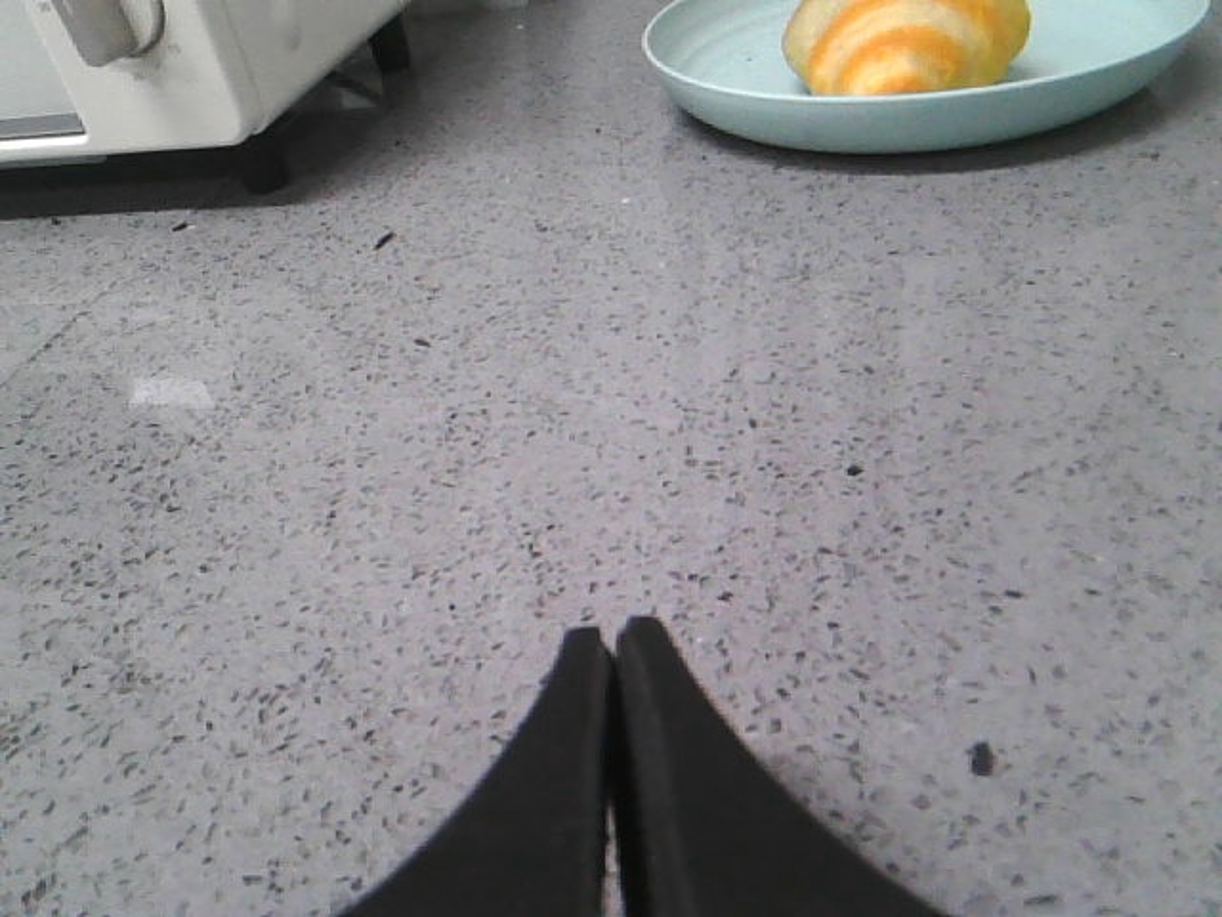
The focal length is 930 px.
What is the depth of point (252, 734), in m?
0.167
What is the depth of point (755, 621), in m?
0.173
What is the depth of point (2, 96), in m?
0.344
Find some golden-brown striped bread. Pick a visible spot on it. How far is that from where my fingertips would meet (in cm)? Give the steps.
Where the fingertips would meet: pixel (624, 692), depth ≈ 11.7 cm
Golden-brown striped bread: pixel (909, 42), depth ≈ 30.3 cm
Forward = object depth - fingertip depth = 30.3 - 11.7 = 18.6 cm
Right of the fingertips ≈ 9.3 cm
Down from the fingertips ≈ -15.9 cm
Distance = √(forward² + right² + down²) = √(18.6² + 9.3² + (-15.9)²) = 26.2 cm
